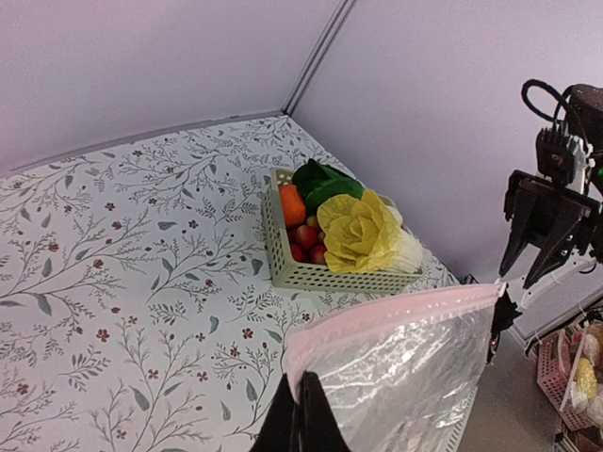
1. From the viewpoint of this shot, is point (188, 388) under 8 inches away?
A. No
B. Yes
A. No
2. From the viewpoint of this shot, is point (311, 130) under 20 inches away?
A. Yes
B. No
B. No
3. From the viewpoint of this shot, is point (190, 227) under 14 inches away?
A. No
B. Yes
A. No
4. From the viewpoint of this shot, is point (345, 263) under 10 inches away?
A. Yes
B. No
B. No
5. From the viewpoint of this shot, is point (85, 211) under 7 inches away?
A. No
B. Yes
A. No
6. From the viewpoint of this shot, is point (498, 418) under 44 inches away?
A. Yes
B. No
A. Yes
